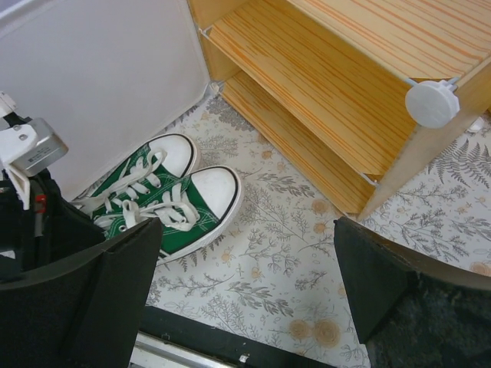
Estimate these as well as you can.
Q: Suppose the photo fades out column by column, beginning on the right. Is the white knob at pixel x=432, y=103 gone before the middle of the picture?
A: yes
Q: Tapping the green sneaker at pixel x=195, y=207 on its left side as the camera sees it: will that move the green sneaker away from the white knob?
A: no
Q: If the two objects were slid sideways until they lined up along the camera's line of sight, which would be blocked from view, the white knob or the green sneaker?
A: the green sneaker
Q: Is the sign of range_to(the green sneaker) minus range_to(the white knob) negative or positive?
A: positive
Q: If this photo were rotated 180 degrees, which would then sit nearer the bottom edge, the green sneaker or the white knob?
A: the white knob
